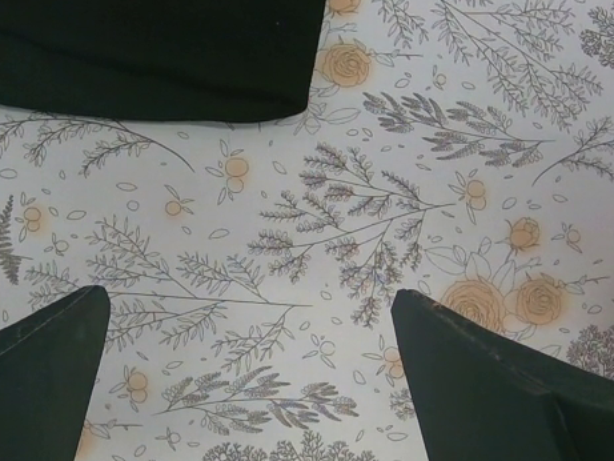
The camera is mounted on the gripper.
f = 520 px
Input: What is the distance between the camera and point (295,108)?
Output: About 0.285 m
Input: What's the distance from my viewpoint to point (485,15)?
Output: About 0.324 m
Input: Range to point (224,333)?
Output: About 0.286 m
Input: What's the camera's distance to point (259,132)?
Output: About 0.298 m
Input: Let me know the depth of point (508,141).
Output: About 0.319 m
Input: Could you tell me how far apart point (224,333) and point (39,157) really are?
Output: About 0.143 m
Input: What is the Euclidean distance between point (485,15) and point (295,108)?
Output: About 0.135 m
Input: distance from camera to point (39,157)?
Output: About 0.280 m
